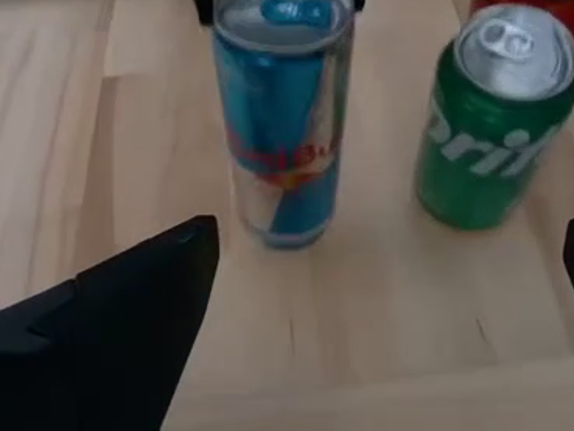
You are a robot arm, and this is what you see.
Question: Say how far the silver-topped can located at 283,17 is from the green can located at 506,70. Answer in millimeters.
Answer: 96

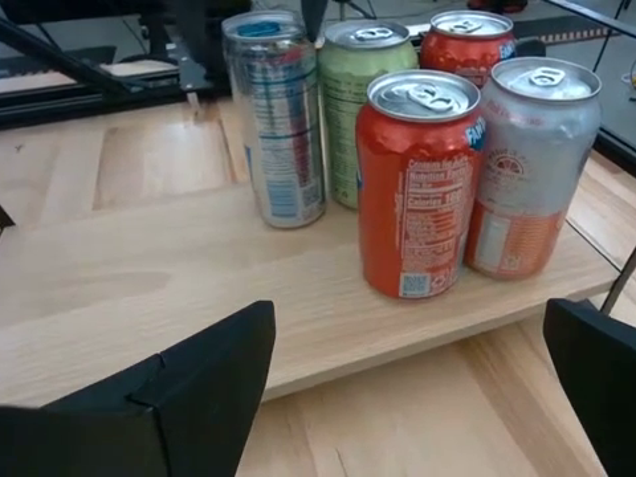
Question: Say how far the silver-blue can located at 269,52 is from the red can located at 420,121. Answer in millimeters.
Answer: 104

